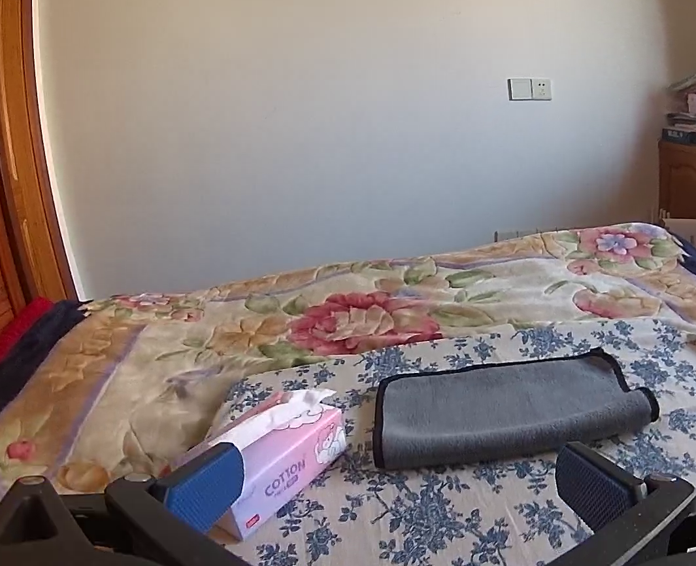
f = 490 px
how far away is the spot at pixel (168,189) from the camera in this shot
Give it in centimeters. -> About 176.0 cm
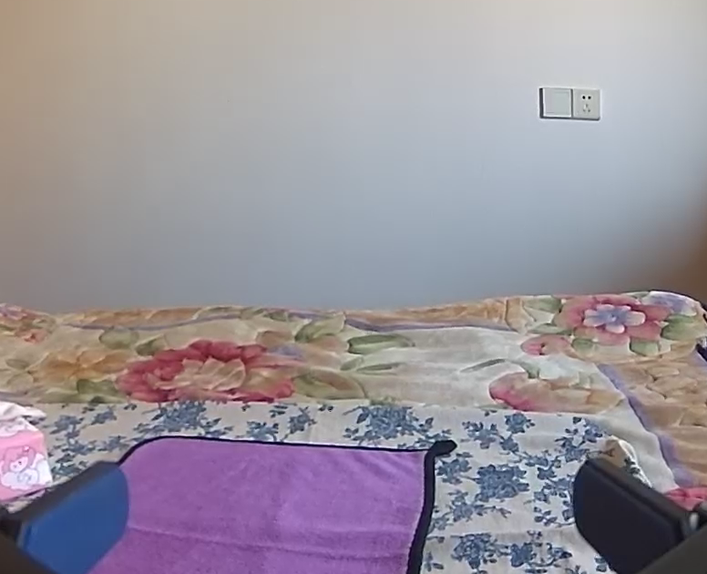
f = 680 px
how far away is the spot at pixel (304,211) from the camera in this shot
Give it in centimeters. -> About 185.1 cm
